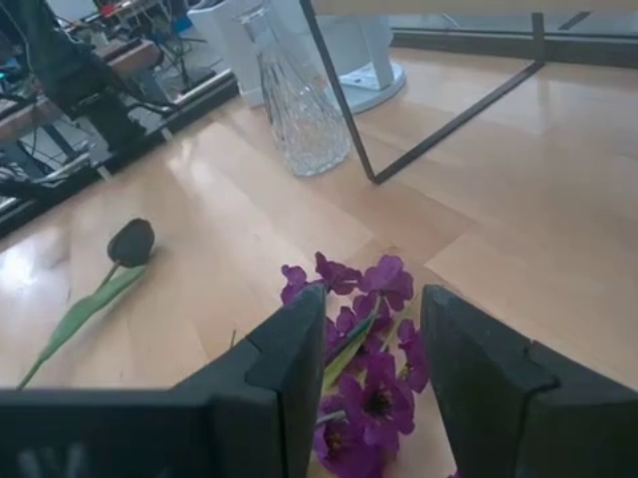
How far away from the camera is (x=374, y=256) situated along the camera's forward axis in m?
0.287

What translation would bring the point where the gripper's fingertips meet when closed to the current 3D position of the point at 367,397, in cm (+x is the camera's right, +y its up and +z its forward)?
(0.2, -3.4, 3.1)

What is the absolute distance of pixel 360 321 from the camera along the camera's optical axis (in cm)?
21.5

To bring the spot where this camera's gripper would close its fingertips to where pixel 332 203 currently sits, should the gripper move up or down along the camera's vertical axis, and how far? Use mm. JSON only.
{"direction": "up", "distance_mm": 47}

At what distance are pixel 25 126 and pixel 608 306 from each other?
1981 mm

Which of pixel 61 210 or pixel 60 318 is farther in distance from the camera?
pixel 61 210

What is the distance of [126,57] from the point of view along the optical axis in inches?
68.14

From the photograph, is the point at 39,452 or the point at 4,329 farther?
the point at 4,329

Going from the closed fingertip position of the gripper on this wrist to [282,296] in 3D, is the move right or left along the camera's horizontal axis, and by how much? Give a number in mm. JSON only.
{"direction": "left", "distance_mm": 38}

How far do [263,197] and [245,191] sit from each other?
0.105 feet

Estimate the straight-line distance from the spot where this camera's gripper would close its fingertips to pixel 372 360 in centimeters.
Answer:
5.1

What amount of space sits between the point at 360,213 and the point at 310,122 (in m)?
0.114

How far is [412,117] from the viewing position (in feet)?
1.362

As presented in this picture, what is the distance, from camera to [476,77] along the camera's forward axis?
0.426 metres

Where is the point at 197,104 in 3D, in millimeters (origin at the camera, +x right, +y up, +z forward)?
(-195, 217, 695)

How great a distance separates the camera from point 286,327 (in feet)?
0.264

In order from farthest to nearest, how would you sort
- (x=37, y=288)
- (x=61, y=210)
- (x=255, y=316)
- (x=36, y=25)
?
(x=61, y=210)
(x=36, y=25)
(x=37, y=288)
(x=255, y=316)

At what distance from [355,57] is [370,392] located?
15.52 inches

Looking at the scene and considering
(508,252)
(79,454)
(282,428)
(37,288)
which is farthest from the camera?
(37,288)

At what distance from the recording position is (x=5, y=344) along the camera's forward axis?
1.283ft

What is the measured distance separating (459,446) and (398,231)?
8.73 inches

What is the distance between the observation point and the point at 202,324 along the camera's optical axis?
30.3 centimetres

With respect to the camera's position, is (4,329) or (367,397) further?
(4,329)

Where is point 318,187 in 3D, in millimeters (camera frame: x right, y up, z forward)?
(0, 46, 384)

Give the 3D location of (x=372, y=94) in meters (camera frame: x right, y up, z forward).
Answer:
(0.060, 0.158, 0.468)

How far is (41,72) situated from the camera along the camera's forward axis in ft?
1.864

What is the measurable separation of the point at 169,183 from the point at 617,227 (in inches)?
18.41
